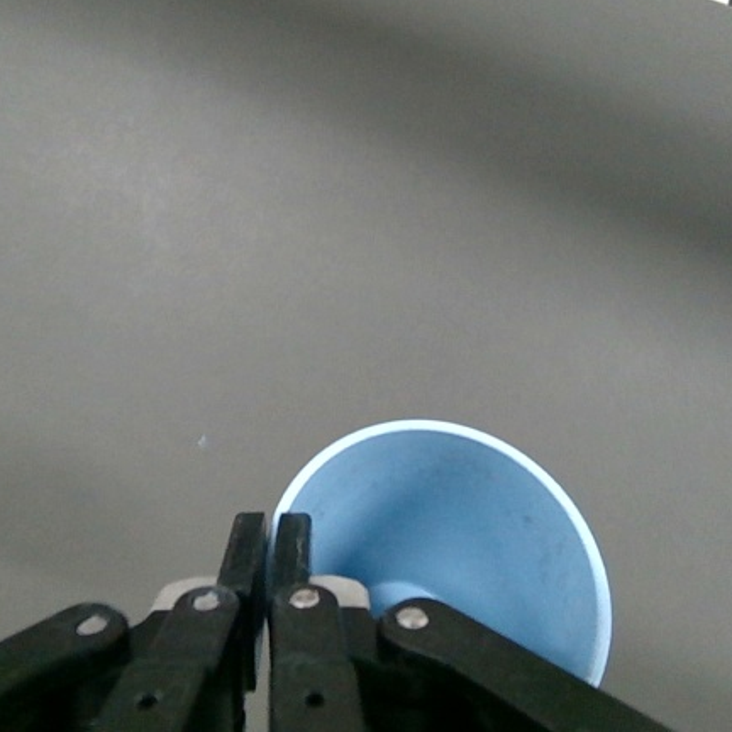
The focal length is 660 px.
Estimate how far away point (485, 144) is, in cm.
52.4
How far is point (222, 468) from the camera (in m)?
0.503
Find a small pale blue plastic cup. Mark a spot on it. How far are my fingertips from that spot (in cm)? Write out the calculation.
Where the fingertips would meet: pixel (274, 581), depth ≈ 16.4 cm
Small pale blue plastic cup: pixel (432, 510), depth ≈ 19.4 cm
Ahead = object depth − fingertip depth = 19.4 − 16.4 = 3.0 cm
Right of the fingertips ≈ 4.5 cm
Down from the fingertips ≈ -0.9 cm
Total distance = √(ahead² + right² + down²) = √(3.0² + 4.5² + (-0.9)²) = 5.5 cm
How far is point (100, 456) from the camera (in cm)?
50.3
